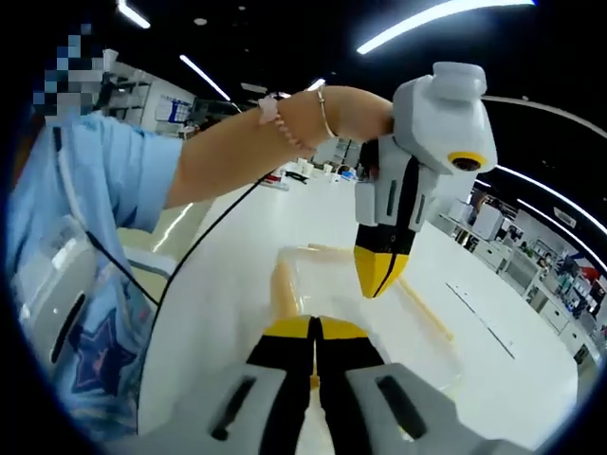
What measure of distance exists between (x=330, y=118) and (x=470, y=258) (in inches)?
38.97

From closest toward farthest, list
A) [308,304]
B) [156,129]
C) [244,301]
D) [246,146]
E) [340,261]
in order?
[246,146] → [244,301] → [308,304] → [340,261] → [156,129]

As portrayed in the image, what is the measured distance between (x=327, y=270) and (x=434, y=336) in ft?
0.714

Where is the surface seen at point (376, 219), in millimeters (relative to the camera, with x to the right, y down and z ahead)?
(45, -8, 140)

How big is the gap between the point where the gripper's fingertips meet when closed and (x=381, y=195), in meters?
0.088

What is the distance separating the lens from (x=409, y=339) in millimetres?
227

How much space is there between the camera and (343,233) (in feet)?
1.689

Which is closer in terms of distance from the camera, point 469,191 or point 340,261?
point 340,261

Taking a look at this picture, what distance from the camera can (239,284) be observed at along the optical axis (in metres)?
0.238

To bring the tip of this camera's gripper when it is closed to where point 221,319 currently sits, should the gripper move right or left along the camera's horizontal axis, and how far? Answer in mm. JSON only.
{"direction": "left", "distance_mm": 110}

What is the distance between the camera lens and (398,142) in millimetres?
120

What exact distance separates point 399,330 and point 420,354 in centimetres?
5.1

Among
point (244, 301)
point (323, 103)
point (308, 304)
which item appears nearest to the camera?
point (323, 103)

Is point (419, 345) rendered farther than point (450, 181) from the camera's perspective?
No

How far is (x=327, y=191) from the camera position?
37.31 inches

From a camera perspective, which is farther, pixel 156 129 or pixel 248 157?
pixel 156 129

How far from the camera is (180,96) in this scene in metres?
3.667

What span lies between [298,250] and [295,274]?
0.072 metres

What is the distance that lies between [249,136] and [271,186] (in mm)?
547

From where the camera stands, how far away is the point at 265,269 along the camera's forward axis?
28.4cm

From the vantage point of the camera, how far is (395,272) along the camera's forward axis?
0.529 ft

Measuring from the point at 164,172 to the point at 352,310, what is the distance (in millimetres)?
300

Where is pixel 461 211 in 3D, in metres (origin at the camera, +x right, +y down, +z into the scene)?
(2.001, -0.249, 2.169)

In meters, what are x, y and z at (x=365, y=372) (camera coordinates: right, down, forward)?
(0.018, 0.049, 0.054)

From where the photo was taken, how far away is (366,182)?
136 mm

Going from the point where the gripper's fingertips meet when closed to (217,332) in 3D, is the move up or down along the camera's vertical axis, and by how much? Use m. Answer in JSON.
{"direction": "down", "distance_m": 0.047}

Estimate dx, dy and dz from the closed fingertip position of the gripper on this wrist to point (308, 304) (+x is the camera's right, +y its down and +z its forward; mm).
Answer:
(-18, 41, 118)
